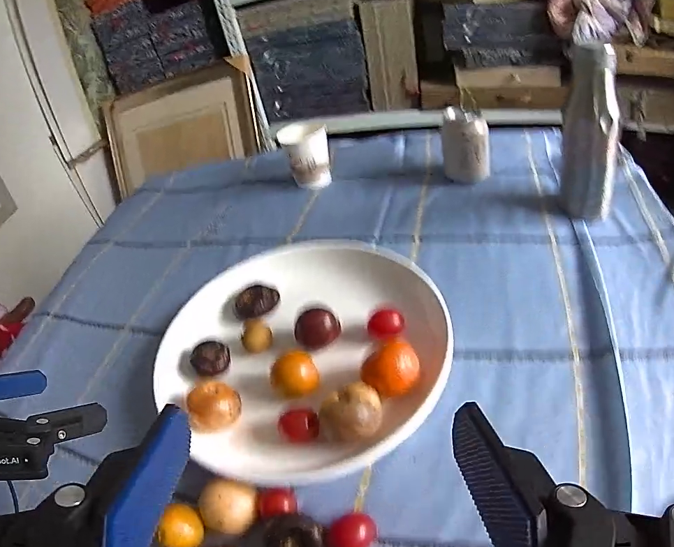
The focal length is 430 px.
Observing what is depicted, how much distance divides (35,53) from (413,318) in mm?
1624

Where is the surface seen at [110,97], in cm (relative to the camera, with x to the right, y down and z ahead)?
(-93.9, -75.3, 151.2)

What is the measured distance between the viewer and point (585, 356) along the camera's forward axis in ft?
1.031

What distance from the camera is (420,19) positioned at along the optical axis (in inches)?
49.08

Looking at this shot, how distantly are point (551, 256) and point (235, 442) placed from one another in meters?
0.358

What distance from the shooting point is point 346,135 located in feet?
4.872

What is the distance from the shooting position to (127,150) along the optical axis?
4.913 ft

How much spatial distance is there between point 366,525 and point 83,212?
65.06 inches

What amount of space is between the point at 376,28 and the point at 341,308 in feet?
3.851

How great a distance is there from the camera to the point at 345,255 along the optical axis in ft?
1.414

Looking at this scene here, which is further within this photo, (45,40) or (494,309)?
(45,40)

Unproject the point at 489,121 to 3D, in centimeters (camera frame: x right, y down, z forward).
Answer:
(50.2, -50.7, 129.7)

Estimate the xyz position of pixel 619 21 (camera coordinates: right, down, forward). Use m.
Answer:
(0.845, -0.766, 0.911)

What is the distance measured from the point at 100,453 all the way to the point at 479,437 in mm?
366

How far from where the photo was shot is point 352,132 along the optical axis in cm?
146.8

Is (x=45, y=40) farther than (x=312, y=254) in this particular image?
Yes

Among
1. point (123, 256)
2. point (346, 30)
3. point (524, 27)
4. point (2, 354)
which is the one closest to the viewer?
point (123, 256)

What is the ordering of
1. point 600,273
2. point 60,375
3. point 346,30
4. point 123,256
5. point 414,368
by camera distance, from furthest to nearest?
point 346,30
point 123,256
point 60,375
point 600,273
point 414,368

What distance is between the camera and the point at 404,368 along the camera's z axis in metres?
0.298

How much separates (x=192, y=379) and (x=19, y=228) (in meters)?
1.285

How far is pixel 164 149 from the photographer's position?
1.467 m

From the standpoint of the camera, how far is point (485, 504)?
0.290ft

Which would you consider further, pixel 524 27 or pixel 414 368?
pixel 524 27
